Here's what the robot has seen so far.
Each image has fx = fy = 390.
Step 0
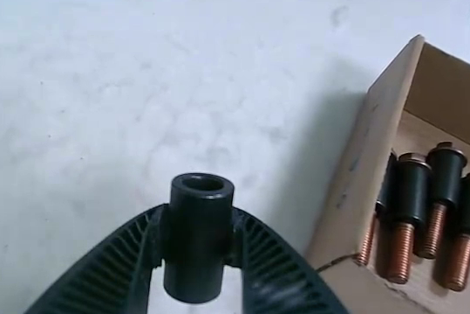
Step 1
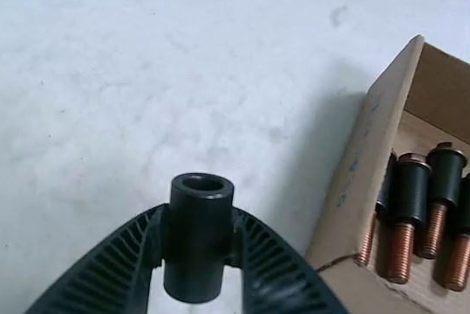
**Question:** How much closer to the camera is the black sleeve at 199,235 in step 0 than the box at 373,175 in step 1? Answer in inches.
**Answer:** 2.1in

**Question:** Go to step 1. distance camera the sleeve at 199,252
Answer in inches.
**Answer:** 4.8in

